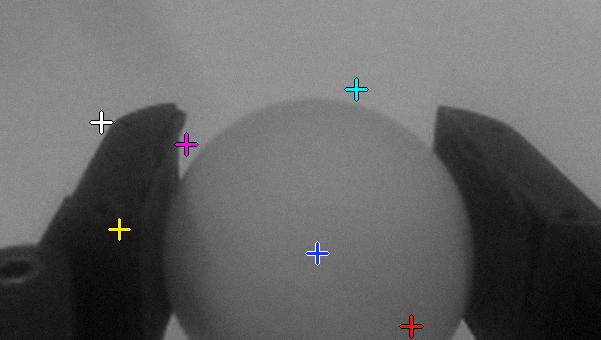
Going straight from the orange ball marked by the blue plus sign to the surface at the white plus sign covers 13.7 centimetres.
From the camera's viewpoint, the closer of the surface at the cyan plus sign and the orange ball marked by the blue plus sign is the orange ball marked by the blue plus sign.
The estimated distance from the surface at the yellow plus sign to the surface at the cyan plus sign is 13.4 centimetres.
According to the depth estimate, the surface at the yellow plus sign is 6.8 centimetres from the camera.
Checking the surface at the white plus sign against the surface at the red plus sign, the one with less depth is the surface at the red plus sign.
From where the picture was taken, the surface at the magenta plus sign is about 18.1 centimetres away.
